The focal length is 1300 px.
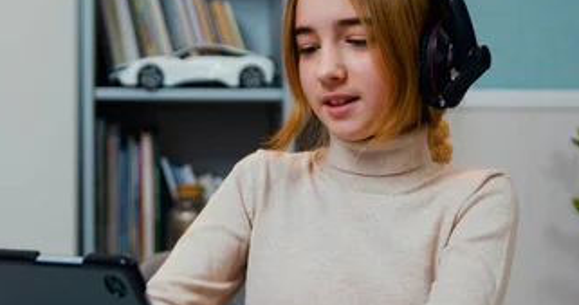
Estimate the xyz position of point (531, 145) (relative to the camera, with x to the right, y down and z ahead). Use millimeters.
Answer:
(556, -16, 2997)

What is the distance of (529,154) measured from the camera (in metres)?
2.99

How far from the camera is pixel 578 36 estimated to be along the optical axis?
3036 mm

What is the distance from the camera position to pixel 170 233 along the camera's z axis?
275 centimetres

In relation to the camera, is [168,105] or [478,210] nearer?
[478,210]

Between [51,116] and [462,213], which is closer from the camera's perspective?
[462,213]

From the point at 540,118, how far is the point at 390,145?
1620 millimetres

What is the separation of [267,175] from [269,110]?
1418 mm

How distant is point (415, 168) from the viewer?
1.47 meters

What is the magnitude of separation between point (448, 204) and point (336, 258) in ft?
0.45

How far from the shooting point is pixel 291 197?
1.51 m

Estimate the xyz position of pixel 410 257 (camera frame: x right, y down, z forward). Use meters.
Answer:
(0.13, 0.11, 1.42)

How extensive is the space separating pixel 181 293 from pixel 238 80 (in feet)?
4.17

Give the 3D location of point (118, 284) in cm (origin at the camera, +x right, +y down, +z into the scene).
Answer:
(-12, 9, 90)

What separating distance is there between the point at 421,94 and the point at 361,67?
0.27 ft

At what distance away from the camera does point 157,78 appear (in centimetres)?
266

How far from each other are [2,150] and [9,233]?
0.54 feet

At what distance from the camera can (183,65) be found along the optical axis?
266 centimetres

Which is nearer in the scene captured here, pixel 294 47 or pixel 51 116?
pixel 294 47

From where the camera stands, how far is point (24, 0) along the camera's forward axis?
2.57m

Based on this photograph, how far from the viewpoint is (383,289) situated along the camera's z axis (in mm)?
1421
